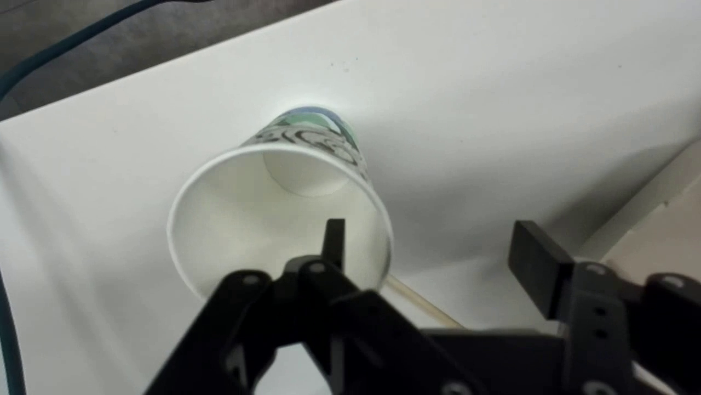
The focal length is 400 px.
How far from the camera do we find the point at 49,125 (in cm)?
27.0

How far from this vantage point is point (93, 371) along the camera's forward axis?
364 millimetres

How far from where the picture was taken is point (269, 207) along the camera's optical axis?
0.250 metres

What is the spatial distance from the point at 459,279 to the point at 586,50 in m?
0.171

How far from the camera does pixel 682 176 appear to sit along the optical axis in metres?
0.222

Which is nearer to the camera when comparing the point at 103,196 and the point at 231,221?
the point at 231,221

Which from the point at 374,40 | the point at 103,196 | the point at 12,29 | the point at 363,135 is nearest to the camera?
the point at 374,40

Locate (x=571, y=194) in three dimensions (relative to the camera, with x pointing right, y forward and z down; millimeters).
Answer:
(145, 267, -3)

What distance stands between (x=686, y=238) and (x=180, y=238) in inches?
12.45

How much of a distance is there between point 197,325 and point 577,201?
0.257 m

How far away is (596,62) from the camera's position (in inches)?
9.01

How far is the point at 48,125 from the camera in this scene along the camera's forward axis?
10.63 inches

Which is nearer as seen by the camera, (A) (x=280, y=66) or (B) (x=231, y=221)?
(B) (x=231, y=221)

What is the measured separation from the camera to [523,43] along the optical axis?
0.743 ft

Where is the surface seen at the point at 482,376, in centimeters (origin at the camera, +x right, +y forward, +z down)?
(2.6, 8.2, 3.6)

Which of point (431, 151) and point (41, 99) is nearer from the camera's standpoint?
point (431, 151)

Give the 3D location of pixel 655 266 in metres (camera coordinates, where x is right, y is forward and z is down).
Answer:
(0.211, 0.281, 0.048)

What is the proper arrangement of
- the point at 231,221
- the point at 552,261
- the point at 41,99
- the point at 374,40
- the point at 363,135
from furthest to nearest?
the point at 41,99
the point at 363,135
the point at 374,40
the point at 231,221
the point at 552,261

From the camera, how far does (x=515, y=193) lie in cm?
26.9

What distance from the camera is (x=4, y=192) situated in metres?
0.294

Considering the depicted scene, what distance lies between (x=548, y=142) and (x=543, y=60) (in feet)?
0.167

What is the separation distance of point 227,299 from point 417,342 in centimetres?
5.1

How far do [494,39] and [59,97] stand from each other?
1493 millimetres
